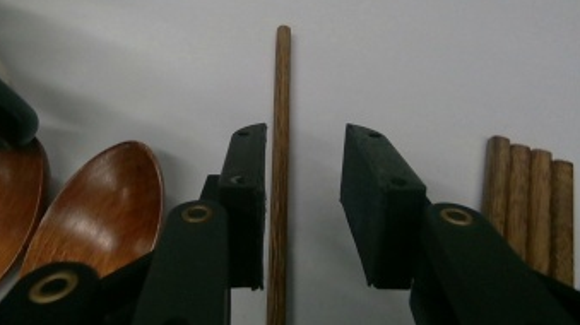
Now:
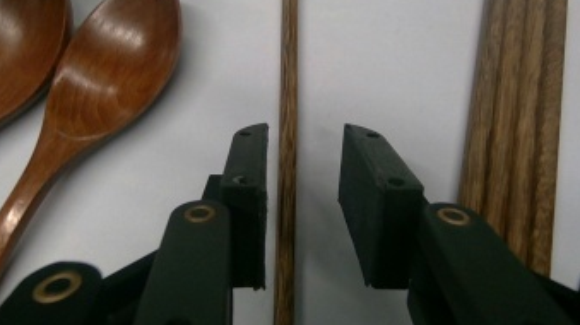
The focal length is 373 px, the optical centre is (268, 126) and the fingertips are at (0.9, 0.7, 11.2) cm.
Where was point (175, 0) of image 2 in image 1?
[155, 165]
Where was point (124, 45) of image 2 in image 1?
[103, 215]
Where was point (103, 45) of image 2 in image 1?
[81, 214]
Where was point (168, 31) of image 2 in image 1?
[152, 202]
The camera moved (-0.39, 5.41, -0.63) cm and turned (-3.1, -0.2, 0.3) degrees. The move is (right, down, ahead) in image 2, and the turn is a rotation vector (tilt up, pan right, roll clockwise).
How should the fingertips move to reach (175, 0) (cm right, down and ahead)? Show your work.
In image 1: (155, 165)
Lens distortion: small
Corrected for the turn = (155, 165) rotated by (3.1, 0.2, -0.3) degrees = (157, 145)
Shift in y = 145 - 0 = 145 px
Pixels from centre = 145 - 126 = 19 px
Depth = (focal length × move down - pixels from centre × move ahead) / shift = (373 × 5.41 - 19 × (-0.63)) / 145 = (2017.93 - (-11.97)) / 145 = 2029.9 / 145 = 14.0 cm
Right of the camera = (x - centre x) × depth / focal length = (175 - 268) × 14.0 / 373 = -3.5 cm
Down from the camera = (y - centre y) × depth / focal length = (0 - 126) × 14.0 / 373 = -4.7 cm
Offset = (right, down, depth) - fingertips = (-3.5, -4.7, 14.0) - (0.9, 0.7, 11.2) = (-4.4, -5.4, 2.8) cm
Between the fingers? no
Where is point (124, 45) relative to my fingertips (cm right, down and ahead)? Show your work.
In image 1: (103, 215)
Lens distortion: small
Corrected for the turn = (103, 215) rotated by (3.1, 0.2, -0.3) degrees = (107, 195)
Shift in y = 195 - 45 = 150 px
Pixels from centre = 195 - 126 = 69 px
Depth = (focal length × move down - pixels from centre × move ahead) / shift = (373 × 5.41 - 69 × (-0.63)) / 150 = (2017.93 - (-43.47)) / 150 = 2061.4 / 150 = 13.7 cm
Right of the camera = (x - centre x) × depth / focal length = (124 - 268) × 13.7 / 373 = -5.3 cm
Down from the camera = (y - centre y) × depth / focal length = (45 - 126) × 13.7 / 373 = -3.0 cm
Offset = (right, down, depth) - fingertips = (-5.3, -3.0, 13.7) - (0.9, 0.7, 11.2) = (-6.2, -3.7, 2.5) cm
Between the fingers? no
